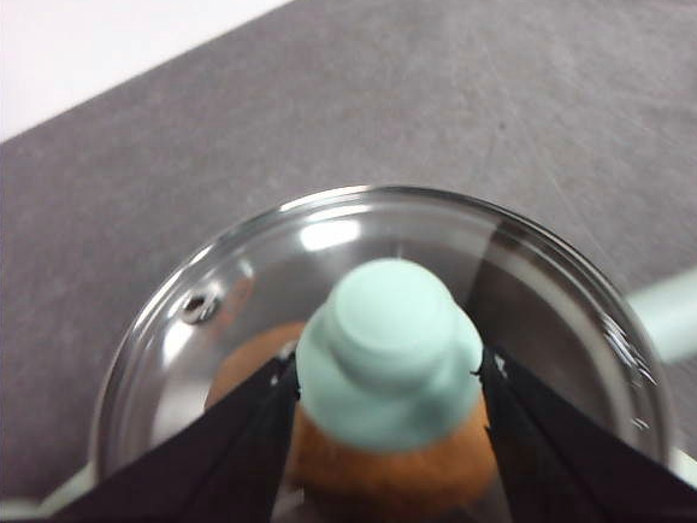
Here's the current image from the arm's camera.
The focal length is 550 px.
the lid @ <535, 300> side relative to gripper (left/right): right
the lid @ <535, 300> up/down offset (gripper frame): down: 2.0 cm
